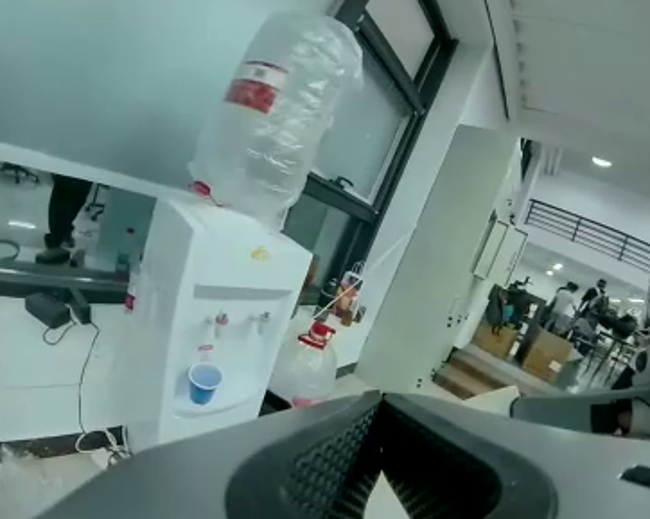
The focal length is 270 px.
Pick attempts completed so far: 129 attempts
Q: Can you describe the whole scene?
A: A white water dispenser with an upturned clear bottle stands near a dark-framed window, with a blue cup under its taps and another large bottle beside it. On the right, a doorway opens onto a bright area with cardboard boxes, people and a railing higher up. A dark gripper fills the bottom of the view.
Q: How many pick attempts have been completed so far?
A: So far, 129 attempts have been completed.
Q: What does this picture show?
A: It shows a tilted view of a white water dispenser with a large clear bottle on top, beside a window in an indoor space.
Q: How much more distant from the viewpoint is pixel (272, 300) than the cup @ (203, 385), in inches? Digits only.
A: 4.1
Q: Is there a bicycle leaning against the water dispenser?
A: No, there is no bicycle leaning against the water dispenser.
